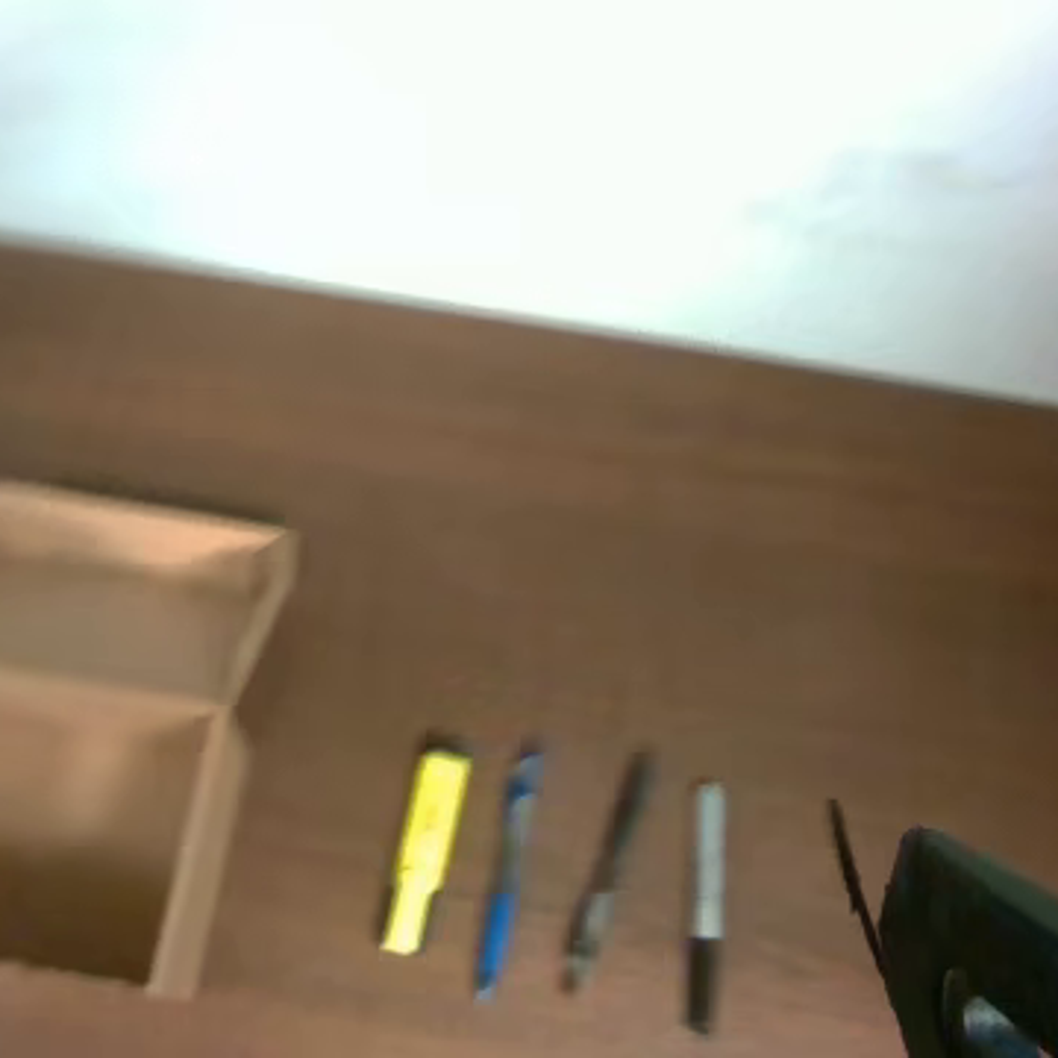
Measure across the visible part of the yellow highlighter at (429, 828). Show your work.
True size ≈ 11.2 cm
Endpoints: (401, 955), (447, 751)
Size in the image = sqrt((447 - 401)^2 + (955 - 751)^2) = 209 px
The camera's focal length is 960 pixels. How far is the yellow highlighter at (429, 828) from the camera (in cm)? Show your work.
Depth = focal length * true size / size in the image = 960 * 11.2 / 209 = 51.4 cm
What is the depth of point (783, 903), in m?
0.55
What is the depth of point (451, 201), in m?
0.63
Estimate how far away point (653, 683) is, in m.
0.60
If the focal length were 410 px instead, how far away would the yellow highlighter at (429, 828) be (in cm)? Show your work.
Depth = focal length * true size / size in the image = 410 * 11.2 / 209 = 22.0 cm
